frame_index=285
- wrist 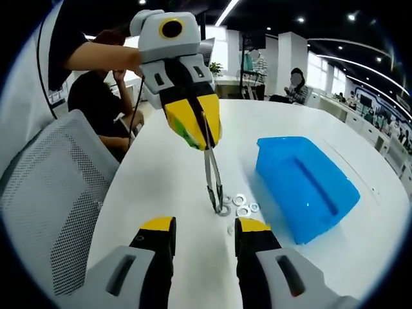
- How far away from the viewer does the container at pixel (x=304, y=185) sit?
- 18.5 cm.
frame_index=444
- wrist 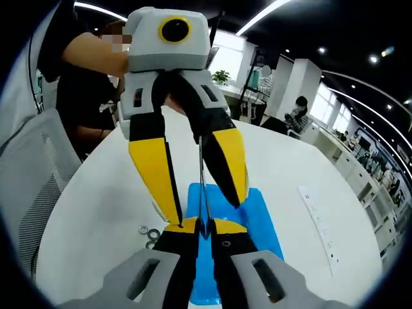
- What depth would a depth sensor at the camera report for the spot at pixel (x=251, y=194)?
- 21.8 cm.
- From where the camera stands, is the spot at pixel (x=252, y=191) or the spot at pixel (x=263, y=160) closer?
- The spot at pixel (x=252, y=191).
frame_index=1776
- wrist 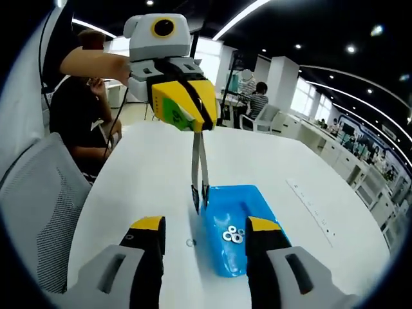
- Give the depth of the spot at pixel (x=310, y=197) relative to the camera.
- 34.6 cm.
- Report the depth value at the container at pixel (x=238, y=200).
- 28.7 cm.
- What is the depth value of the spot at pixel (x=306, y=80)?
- 372.0 cm.
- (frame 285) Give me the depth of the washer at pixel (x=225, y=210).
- 16.4 cm.
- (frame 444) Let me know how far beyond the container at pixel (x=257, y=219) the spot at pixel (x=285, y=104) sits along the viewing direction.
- 331.3 cm.
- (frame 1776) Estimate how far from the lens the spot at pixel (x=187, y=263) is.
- 16.2 cm.
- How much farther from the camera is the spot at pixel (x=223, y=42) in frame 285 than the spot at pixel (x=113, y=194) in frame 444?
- 287.5 cm.
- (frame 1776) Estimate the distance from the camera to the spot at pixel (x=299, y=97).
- 403.6 cm.
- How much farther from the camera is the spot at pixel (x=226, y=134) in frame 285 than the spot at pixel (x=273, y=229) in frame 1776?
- 25.3 cm.
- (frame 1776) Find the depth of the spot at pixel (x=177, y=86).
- 8.7 cm.
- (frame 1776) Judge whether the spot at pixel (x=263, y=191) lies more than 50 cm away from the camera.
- No.
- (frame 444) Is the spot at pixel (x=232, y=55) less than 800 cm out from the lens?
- Yes.
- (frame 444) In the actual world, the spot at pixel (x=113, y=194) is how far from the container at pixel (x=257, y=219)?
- 25.2 cm.
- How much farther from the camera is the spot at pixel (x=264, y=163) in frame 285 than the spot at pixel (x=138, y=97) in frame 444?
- 11.0 cm.
